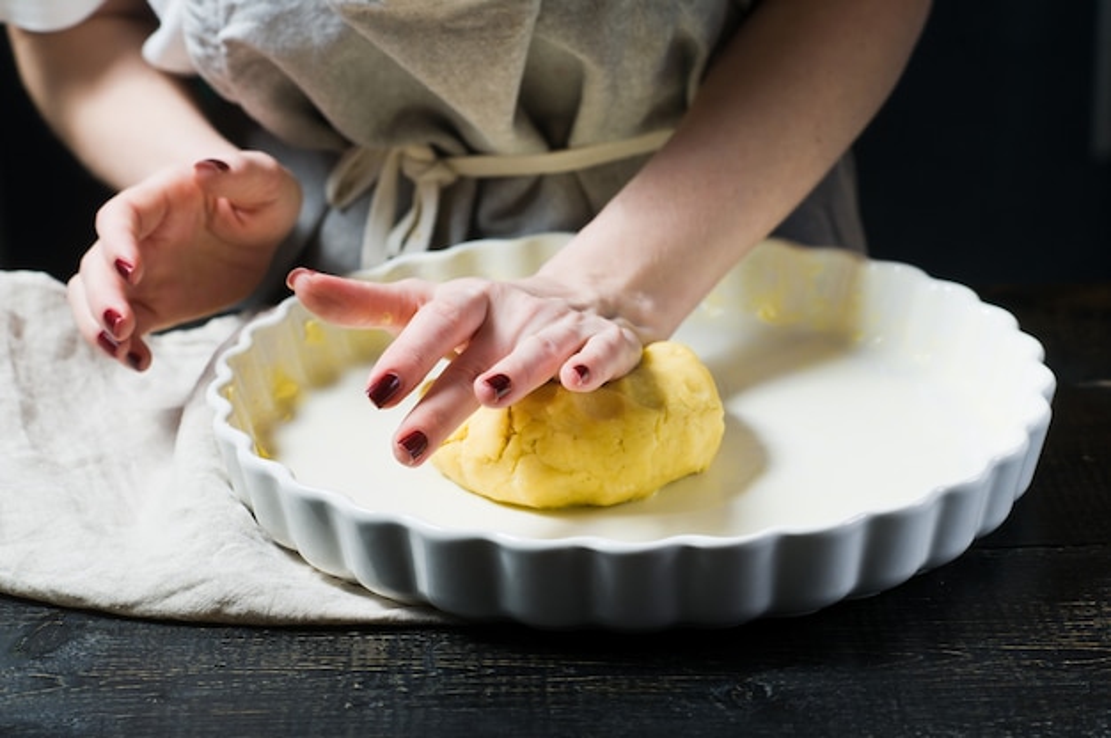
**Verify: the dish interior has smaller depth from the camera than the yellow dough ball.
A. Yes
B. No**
B

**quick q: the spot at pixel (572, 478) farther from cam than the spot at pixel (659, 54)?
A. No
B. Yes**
A

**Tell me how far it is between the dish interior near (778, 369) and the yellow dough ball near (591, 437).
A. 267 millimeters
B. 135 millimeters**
B

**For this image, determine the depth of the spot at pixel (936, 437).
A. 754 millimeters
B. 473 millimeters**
A

